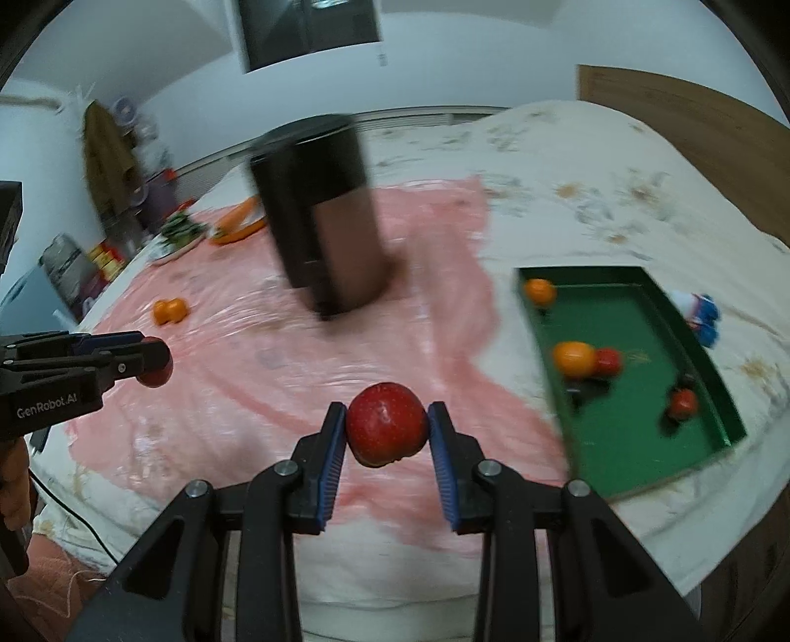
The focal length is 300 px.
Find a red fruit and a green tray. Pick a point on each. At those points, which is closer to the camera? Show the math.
Red fruit: at (385, 418), depth ≈ 10.4 cm
Green tray: at (618, 444), depth ≈ 20.0 cm
Comparison: 10.4 < 20.0
Closer: red fruit
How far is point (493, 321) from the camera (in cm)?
33.3
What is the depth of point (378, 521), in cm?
18.4
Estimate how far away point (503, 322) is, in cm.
33.3
